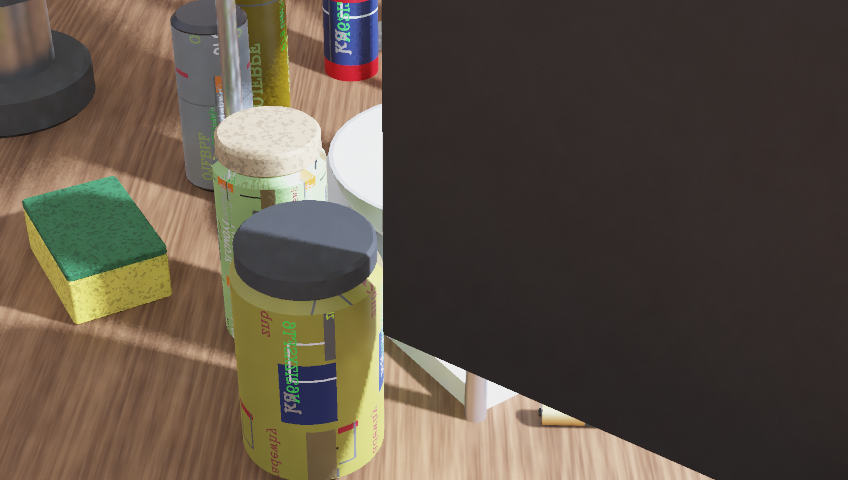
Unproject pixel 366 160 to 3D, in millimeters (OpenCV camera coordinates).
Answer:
(-40, -56, 918)

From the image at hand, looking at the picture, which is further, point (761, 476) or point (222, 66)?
point (222, 66)

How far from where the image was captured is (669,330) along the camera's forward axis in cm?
56.5

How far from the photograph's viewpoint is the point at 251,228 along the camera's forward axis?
67.7 centimetres

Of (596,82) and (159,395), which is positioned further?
(159,395)

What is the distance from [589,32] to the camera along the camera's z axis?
1.696 ft

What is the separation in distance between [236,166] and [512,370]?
0.211m

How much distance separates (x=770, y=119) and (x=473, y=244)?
0.166m

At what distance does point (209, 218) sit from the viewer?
938 millimetres

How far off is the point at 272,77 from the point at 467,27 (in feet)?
1.642

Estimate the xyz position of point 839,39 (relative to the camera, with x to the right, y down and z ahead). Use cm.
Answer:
(14.6, -7.0, 45.9)

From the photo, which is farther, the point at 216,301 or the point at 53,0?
the point at 53,0

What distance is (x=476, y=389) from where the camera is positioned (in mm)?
749

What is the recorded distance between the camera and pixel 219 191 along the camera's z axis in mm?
757

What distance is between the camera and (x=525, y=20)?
0.532 metres

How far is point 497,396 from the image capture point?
2.539 feet

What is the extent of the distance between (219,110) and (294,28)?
0.297 meters
